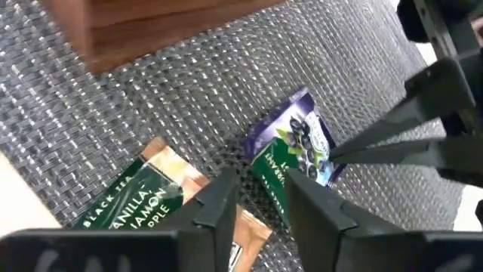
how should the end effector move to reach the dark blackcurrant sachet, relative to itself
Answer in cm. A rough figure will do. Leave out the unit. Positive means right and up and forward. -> 2, 0, 4
